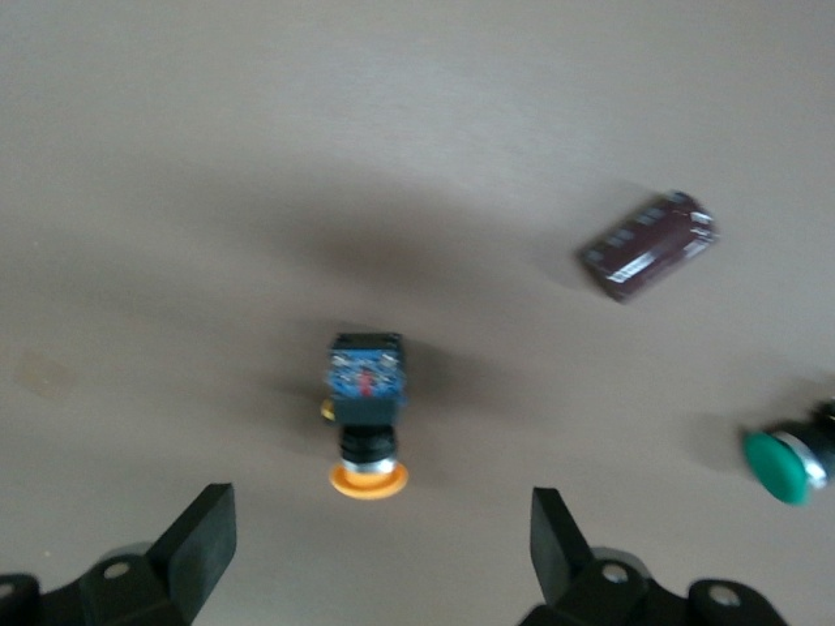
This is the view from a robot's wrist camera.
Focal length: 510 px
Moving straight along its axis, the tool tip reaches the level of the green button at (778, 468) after 9 cm.
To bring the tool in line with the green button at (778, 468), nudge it right.
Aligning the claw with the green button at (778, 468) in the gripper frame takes 20 cm to the right and 3 cm down.
